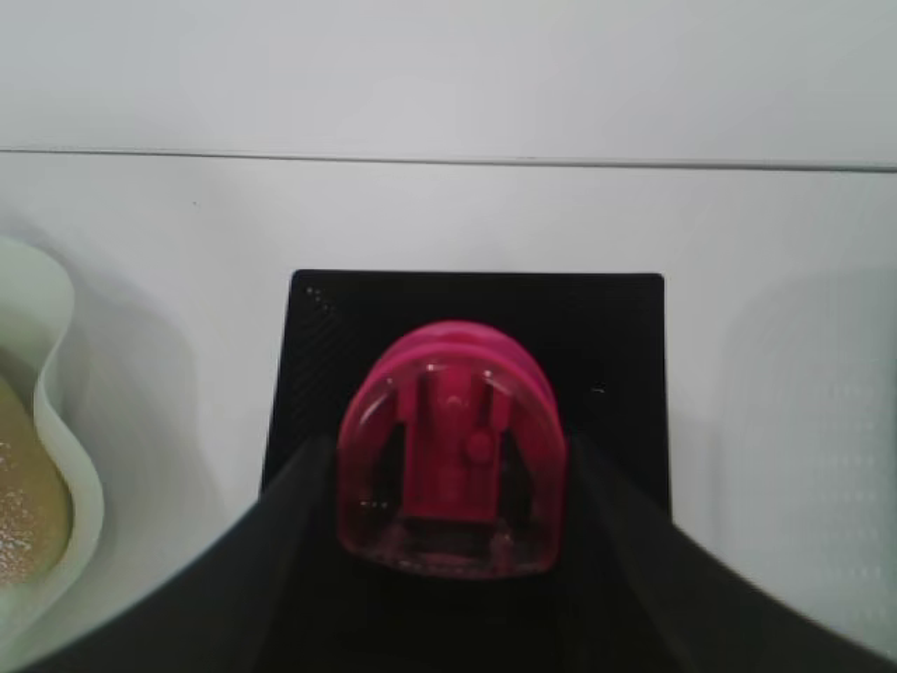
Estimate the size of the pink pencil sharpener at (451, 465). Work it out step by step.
True size: about 4.0 cm
Endpoints: (447, 575), (458, 322)
Apparent size = sqrt((458 - 447)^2 + (575 - 322)^2) = 253 px
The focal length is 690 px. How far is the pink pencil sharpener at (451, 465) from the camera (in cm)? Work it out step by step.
Depth = focal length * true size / apparent size = 690 * 4.0 / 253 = 10.9 cm
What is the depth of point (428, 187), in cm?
26.1
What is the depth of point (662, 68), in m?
0.265
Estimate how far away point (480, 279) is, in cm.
13.2
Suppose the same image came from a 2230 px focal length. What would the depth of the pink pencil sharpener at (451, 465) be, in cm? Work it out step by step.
Depth = focal length * true size / apparent size = 2230 * 4.0 / 253 = 35.3 cm
